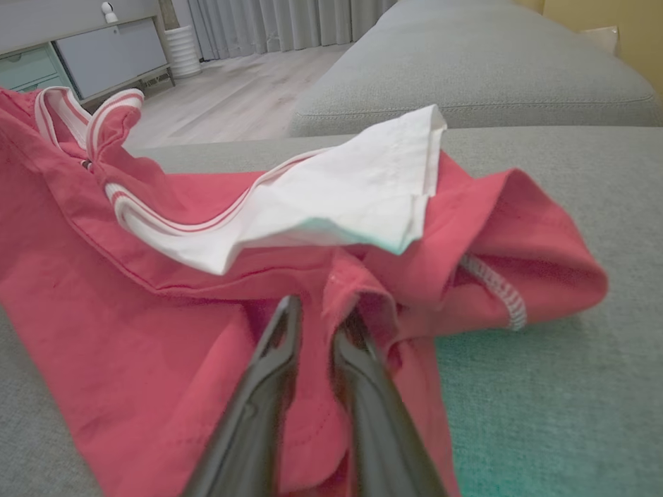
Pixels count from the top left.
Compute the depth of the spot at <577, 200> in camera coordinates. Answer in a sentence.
Measured from the camera, the spot at <577, 200> is 196 mm away.
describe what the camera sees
A gripper is pinching a pinkish-red garment with white trim on a grey upholstered surface, with a pale wood floor, a cabinet and grey curtains in the background.
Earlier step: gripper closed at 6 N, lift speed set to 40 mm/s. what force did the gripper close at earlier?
6 N
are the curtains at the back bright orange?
No, the curtains are grey.
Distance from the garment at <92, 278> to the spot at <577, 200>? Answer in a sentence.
Between the spot at <577, 200> and the garment at <92, 278>, the distance is 254 mm.
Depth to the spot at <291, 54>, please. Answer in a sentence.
Relative to the camera, the spot at <291, 54> sits at a depth of 3349 mm.
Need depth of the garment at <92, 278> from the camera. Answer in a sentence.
Relative to the camera, the garment at <92, 278> sits at a depth of 159 mm.
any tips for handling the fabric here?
Keep a firm pinch on it and lift slowly so the folds can fall open without slipping out.
